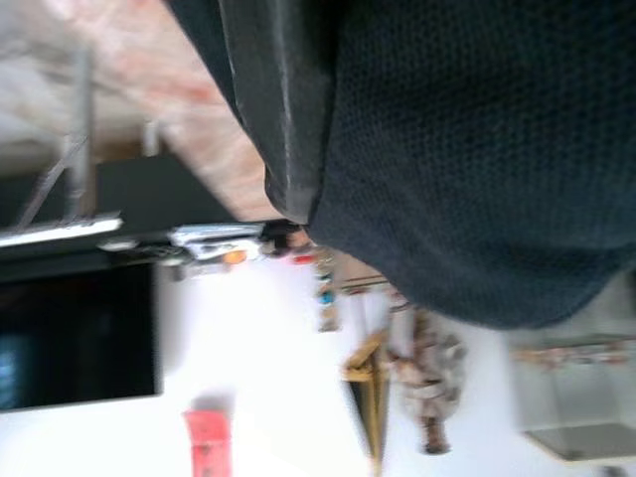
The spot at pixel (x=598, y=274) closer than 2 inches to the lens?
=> nope
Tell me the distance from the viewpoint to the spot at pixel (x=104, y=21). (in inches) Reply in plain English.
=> In this image, the depth of the spot at pixel (x=104, y=21) is roughly 11.2 inches.
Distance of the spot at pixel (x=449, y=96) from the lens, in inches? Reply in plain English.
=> In this image, the depth of the spot at pixel (x=449, y=96) is roughly 2.6 inches.
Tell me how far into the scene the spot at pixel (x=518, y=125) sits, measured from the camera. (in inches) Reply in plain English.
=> The camera depth at the spot at pixel (x=518, y=125) is 2.5 inches.
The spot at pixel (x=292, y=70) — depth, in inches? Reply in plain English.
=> From where the picture was taken, the spot at pixel (x=292, y=70) is about 3.1 inches away.
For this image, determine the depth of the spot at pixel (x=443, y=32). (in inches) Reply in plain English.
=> Measured from the camera, the spot at pixel (x=443, y=32) is 2.4 inches away.
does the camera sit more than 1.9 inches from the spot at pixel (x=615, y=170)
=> yep
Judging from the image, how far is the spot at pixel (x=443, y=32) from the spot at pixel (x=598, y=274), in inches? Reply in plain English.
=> From the spot at pixel (x=443, y=32) to the spot at pixel (x=598, y=274) it is 2.1 inches.
